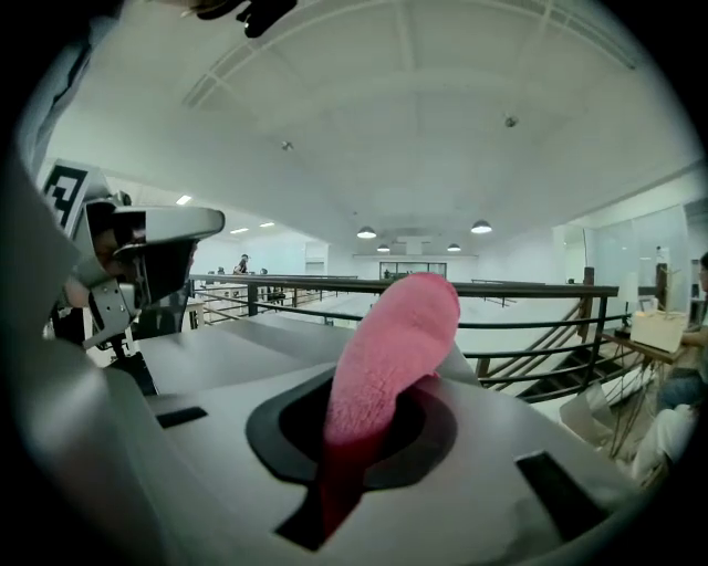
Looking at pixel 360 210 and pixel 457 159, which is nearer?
pixel 457 159

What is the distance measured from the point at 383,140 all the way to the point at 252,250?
22.734 ft

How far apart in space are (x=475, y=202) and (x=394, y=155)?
295.4cm

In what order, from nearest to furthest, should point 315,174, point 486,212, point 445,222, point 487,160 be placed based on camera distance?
1. point 487,160
2. point 315,174
3. point 486,212
4. point 445,222

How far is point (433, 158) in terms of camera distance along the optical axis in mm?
2795

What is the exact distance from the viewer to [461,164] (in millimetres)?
2758

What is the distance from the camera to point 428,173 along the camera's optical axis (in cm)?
324.0

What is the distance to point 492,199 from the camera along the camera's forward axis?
12.027ft

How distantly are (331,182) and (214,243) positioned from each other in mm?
6090

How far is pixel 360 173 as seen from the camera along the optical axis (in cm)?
348.1

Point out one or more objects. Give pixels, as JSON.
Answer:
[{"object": "cloth", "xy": [388, 349]}]

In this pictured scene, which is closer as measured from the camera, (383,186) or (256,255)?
(383,186)

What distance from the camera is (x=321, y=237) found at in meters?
5.077

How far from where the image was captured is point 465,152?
2.415 meters

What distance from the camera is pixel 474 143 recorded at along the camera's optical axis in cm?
214.6

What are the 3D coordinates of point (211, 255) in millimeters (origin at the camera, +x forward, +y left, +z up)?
(5909, 6270, 1058)

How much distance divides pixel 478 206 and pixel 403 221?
8.530ft

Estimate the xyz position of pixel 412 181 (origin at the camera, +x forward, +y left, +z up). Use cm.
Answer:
(363.6, -137.7, 241.4)
